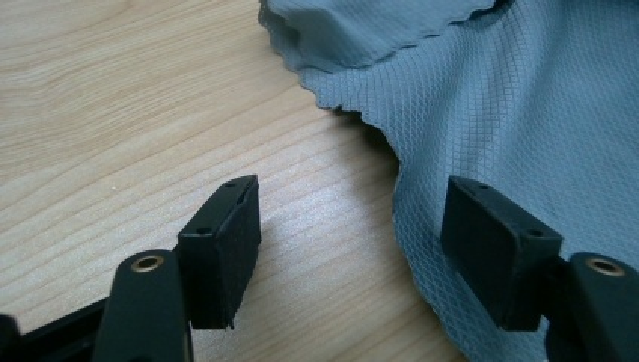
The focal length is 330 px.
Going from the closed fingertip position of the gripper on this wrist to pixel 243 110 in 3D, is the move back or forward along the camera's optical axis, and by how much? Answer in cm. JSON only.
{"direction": "forward", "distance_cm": 2.2}

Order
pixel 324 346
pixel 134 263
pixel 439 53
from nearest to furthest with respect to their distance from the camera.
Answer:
pixel 134 263 < pixel 324 346 < pixel 439 53

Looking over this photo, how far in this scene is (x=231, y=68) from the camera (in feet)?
0.483

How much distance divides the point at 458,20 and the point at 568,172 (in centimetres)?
8.9

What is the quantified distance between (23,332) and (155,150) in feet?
0.218

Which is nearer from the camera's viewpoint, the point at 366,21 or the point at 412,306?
the point at 412,306

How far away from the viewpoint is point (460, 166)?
101mm

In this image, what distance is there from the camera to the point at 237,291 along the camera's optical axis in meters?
0.073

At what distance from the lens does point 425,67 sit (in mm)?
129

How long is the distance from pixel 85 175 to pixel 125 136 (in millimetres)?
20

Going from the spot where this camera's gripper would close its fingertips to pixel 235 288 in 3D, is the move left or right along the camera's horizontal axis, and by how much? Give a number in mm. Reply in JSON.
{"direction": "left", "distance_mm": 29}

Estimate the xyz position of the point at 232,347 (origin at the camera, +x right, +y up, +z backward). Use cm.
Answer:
(-2.3, -4.6, -8.9)

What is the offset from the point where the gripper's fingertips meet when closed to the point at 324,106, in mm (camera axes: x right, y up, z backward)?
(-8, 36, -17)

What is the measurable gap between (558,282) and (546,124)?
7.4cm

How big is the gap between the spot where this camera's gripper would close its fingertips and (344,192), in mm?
4

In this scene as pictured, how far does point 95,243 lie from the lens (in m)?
0.105

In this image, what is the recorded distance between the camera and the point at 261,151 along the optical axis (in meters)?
0.124

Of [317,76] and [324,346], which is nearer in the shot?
[324,346]

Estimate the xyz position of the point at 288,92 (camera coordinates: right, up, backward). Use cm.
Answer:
(-1.3, 3.8, -14.0)

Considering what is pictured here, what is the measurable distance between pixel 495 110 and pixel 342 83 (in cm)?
5.6

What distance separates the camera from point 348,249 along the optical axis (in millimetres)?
104

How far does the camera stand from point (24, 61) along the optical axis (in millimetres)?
150

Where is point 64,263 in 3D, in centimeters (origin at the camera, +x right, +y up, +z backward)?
(-8.0, -2.6, -10.2)

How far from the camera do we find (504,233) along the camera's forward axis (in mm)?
67

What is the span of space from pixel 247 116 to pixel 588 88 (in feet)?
0.445

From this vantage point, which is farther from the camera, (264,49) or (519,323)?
(264,49)

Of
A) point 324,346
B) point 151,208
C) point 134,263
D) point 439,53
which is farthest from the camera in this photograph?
point 439,53
